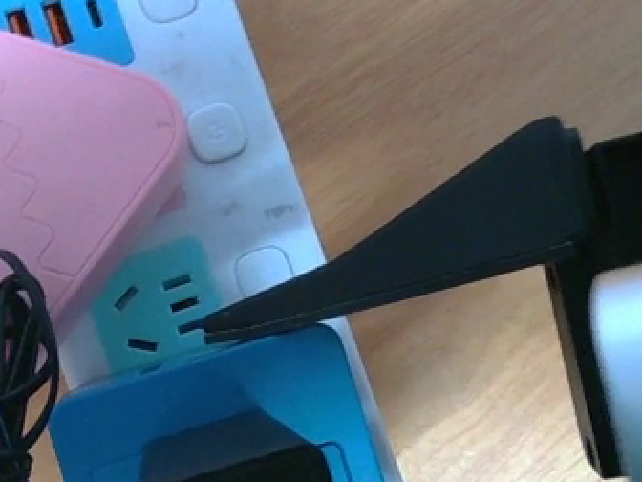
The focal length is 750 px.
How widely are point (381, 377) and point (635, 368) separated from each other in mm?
182

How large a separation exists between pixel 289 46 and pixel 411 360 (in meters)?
0.110

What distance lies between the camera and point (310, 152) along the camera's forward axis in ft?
0.807

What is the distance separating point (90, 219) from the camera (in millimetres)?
166

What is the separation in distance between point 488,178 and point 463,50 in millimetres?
145

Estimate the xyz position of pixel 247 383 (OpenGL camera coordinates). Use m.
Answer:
(-0.014, -0.028, -0.144)

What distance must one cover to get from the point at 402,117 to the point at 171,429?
14.9cm

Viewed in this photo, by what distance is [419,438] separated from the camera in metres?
0.243

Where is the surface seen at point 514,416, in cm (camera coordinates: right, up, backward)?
(6.4, -5.9, -25.2)

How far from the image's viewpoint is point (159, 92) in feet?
0.569

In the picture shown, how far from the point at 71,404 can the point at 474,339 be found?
0.492 feet

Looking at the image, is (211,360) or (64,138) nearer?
(211,360)

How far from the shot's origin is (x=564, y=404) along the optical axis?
25.7 cm

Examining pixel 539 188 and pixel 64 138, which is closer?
pixel 539 188

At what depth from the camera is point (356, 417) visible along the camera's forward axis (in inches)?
5.75

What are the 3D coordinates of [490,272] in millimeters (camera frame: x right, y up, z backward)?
(29, -6, -130)

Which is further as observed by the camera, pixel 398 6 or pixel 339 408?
pixel 398 6

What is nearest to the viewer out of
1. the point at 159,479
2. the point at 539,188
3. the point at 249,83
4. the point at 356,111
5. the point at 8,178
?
the point at 159,479

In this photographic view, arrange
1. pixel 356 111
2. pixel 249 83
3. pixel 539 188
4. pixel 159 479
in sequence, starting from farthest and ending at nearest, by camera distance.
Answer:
1. pixel 356 111
2. pixel 249 83
3. pixel 539 188
4. pixel 159 479

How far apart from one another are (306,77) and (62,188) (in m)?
0.107

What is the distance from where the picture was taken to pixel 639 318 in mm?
63

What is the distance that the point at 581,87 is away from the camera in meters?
0.275

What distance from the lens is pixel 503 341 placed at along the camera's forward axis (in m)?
0.254
